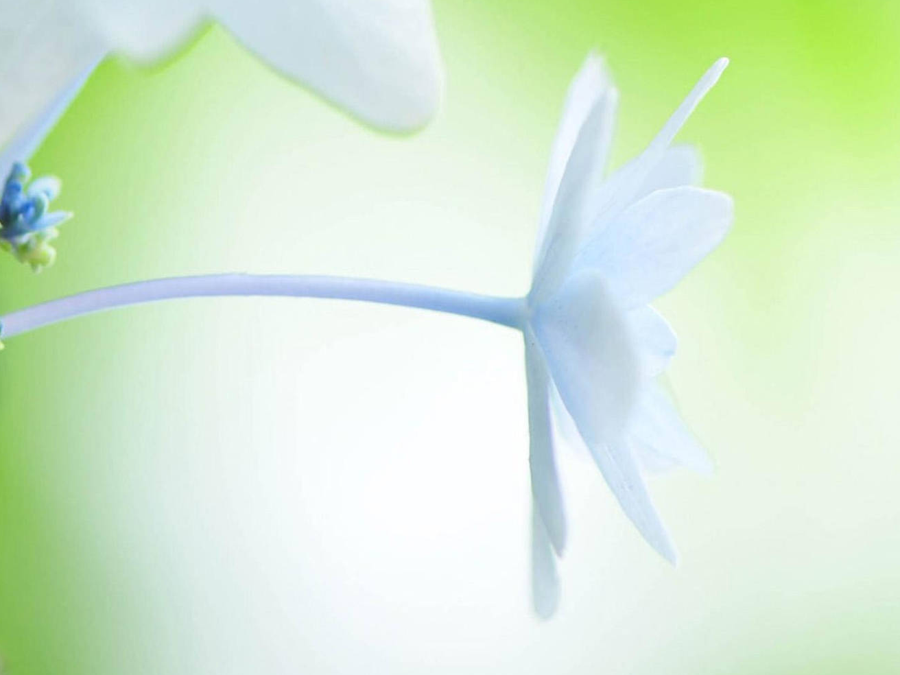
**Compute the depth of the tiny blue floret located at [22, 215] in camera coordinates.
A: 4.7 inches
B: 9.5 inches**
A: 4.7 inches

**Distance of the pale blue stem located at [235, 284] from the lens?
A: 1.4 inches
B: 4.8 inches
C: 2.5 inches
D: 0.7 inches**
B: 4.8 inches

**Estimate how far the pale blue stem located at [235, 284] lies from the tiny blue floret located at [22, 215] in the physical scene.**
0.5 inches

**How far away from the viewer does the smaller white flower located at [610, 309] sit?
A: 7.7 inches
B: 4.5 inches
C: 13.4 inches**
B: 4.5 inches

